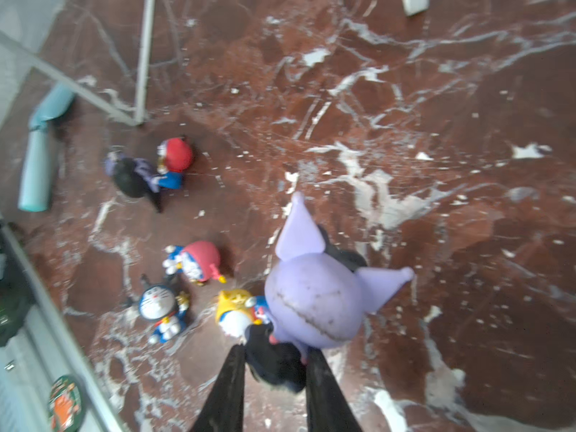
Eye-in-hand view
(1) which one closer to camera, the spot at pixel (370, 66) or the spot at pixel (71, 212)?
Solution: spot at pixel (370, 66)
(2) depth check: the spot at pixel (443, 79) beyond the spot at pixel (173, 205)? Write 1 for yes and 0 for no.
Solution: 0
(3) If I'm looking through this camera, how far away is the spot at pixel (534, 21) (cm)? Roughly is fine. Digits only.
Solution: 16
